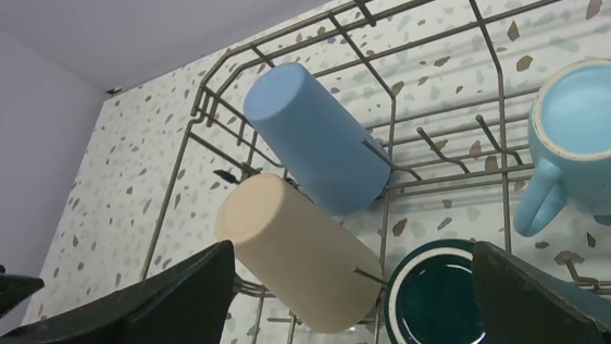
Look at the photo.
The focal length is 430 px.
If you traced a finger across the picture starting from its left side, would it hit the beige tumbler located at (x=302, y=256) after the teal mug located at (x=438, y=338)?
no

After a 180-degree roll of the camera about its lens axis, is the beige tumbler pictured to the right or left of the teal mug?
right

